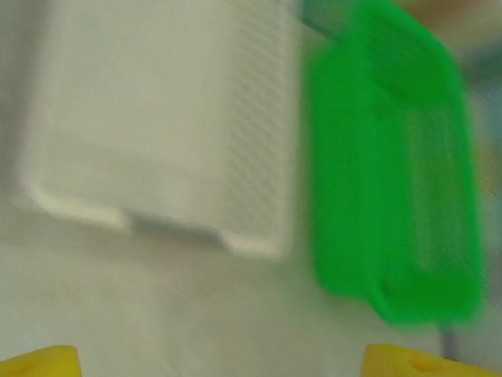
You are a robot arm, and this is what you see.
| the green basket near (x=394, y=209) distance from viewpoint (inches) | 25 |
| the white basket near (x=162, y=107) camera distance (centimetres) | 40 |
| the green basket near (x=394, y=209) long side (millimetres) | 367 |
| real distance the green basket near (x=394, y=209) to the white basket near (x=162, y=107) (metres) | 0.39 |
